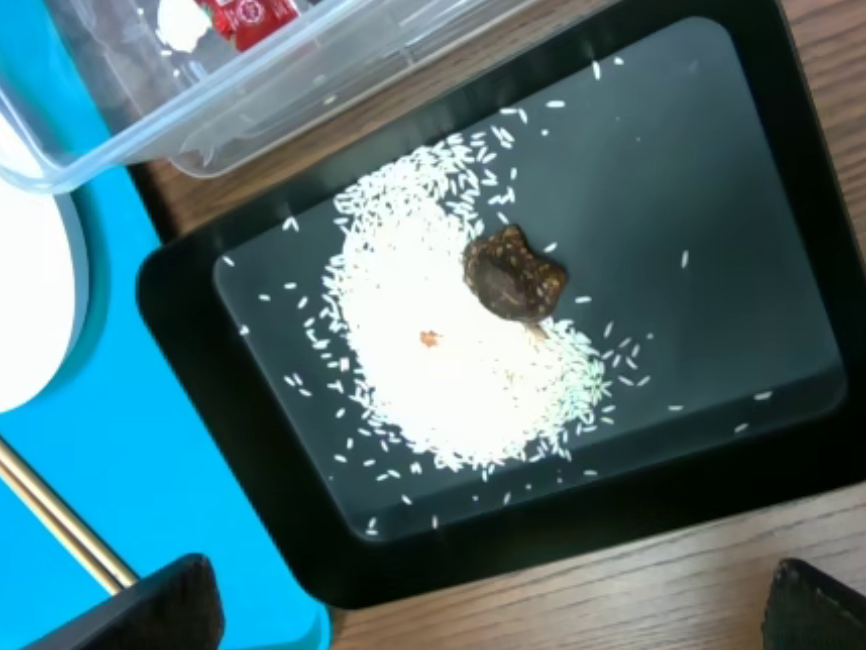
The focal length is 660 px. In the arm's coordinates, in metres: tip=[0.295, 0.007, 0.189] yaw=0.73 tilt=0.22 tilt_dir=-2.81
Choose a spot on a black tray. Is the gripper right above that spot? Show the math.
Black tray: pixel (762, 317)
Going straight down, the gripper lands at: (584, 282)
Gap right in the image ≈ 0.072 m
Gap up in the image ≈ -0.011 m
Image right, in the arm's axes = (cos(yaw), sin(yaw)) = (cos(0.73), sin(0.73)) = (0.745, 0.667)
Image up, in the arm's axes = (-sin(yaw), cos(yaw)) = (-0.667, 0.745)
Move = gap right × image right + gap up × image up = 0.072 × (0.745, 0.667) + (-0.011) × (-0.667, 0.745) = (0.061, 0.040) m
New position = tip + move = (0.295, 0.007) + (0.061, 0.040) = (0.356, 0.047) m
Distance to move = √(0.061² + 0.040²) = 0.073 m
Lined up (within 0.02 m)? 0.073 ≥ 0.02, so no
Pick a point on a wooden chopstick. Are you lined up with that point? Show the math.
Wooden chopstick: pixel (53, 513)
Going straight down, the gripper lands at: (584, 282)
Gap right in the image ≈ -0.302 m
Gap up in the image ≈ -0.154 m
Image right, in the arm's axes = (cos(yaw), sin(yaw)) = (cos(0.73), sin(0.73)) = (0.745, 0.667)
Image up, in the arm's axes = (-sin(yaw), cos(yaw)) = (-0.667, 0.745)
Move = gap right × image right + gap up × image up = -0.302 × (0.745, 0.667) + (-0.154) × (-0.667, 0.745) = (-0.122, -0.316) m
New position = tip + move = (0.295, 0.007) + (-0.122, -0.316) = (0.173, -0.309) m
Distance to move = √((-0.122)² + (-0.316)²) = 0.339 m
Lined up (within 0.02 m)? 0.339 ≥ 0.02, so no
